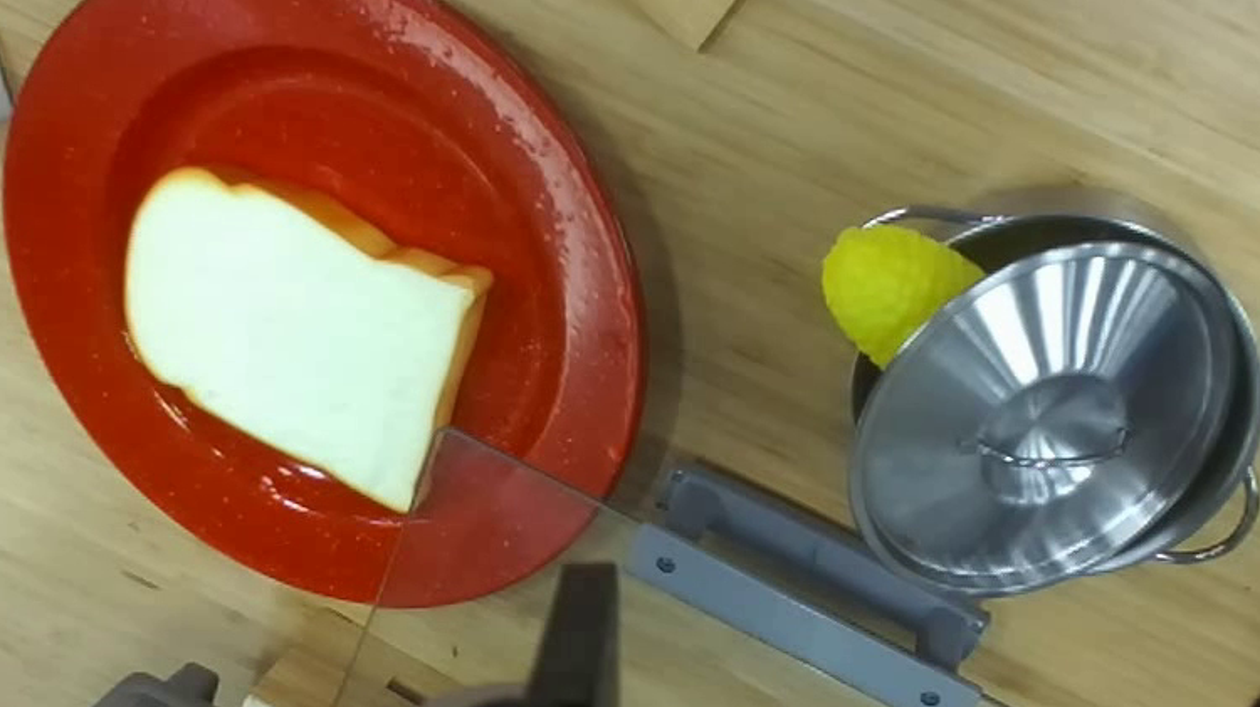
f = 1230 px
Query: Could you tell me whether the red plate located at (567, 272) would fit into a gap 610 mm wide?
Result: Yes.
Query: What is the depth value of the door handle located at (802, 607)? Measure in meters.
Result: 0.421 m.
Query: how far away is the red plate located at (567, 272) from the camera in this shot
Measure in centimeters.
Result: 43.6 cm.
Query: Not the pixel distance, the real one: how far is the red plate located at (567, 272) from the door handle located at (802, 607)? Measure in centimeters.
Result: 14.4 cm.
